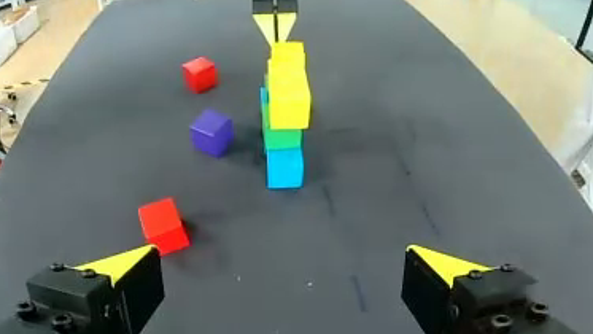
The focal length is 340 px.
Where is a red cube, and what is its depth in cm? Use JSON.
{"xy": [159, 217], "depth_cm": 23.5}
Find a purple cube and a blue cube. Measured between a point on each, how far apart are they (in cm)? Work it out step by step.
Purple cube: pixel (212, 129), depth: about 31.1 cm
Blue cube: pixel (286, 169), depth: about 28.8 cm
Difference across the image: about 7.9 cm
Depth difference = 31.1 - 28.8 = 2.3 cm
Straight-line distance = sqrt(difference across the image^2 + depth difference^2) = sqrt(7.9^2 + 2.3^2) = 8.2 cm
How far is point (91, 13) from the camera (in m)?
2.65
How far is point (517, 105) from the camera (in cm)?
173.2
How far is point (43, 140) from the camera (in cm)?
33.3
